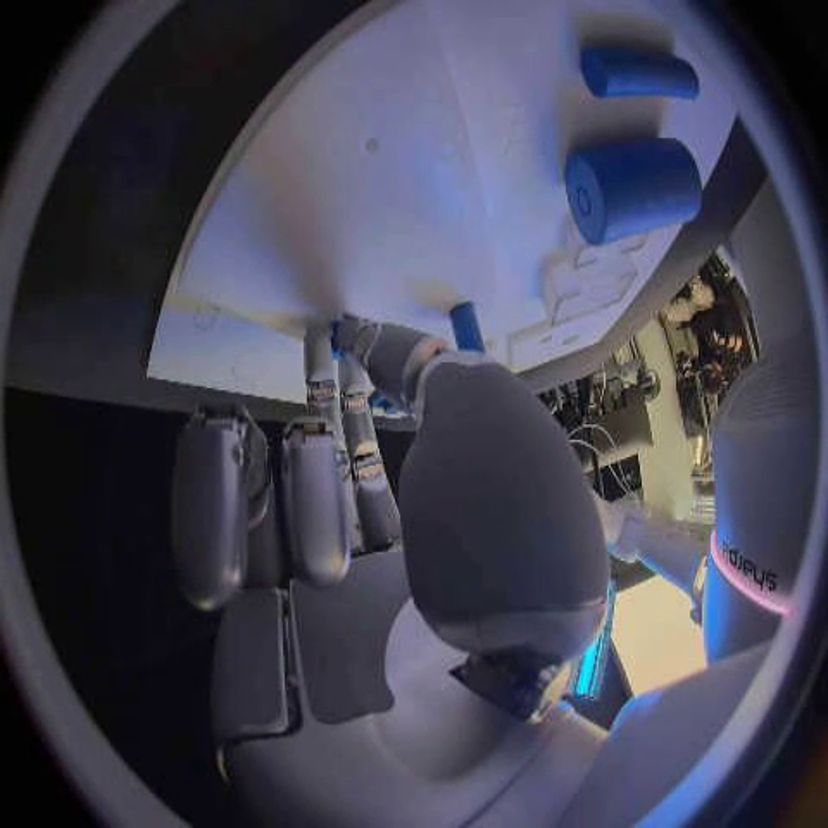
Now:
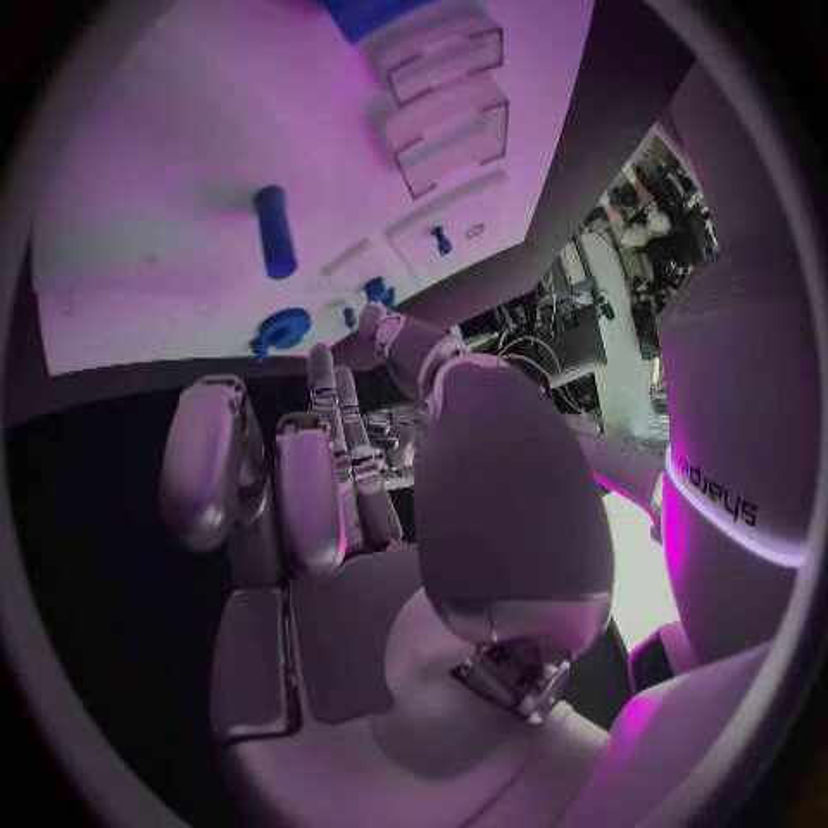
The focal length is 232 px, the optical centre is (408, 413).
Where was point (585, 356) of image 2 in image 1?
[632, 436]
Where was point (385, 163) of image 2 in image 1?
[538, 292]
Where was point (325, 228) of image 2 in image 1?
hidden
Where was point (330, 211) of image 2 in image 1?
[485, 319]
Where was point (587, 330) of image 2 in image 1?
[634, 410]
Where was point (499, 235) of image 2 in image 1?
[584, 340]
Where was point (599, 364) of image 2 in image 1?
[645, 445]
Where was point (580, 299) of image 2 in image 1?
[628, 378]
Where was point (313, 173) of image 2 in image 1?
[492, 292]
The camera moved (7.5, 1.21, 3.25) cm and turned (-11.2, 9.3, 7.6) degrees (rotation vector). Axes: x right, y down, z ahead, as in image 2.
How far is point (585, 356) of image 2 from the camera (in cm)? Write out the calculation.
Match in image 1: (632, 436)
Lens distortion: too large to triangulate
Depth by eye ≈ 130.9 cm
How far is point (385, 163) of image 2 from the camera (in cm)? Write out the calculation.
Match in image 1: (538, 292)
Lens distortion: too large to triangulate
Depth by eye ≈ 10.9 cm
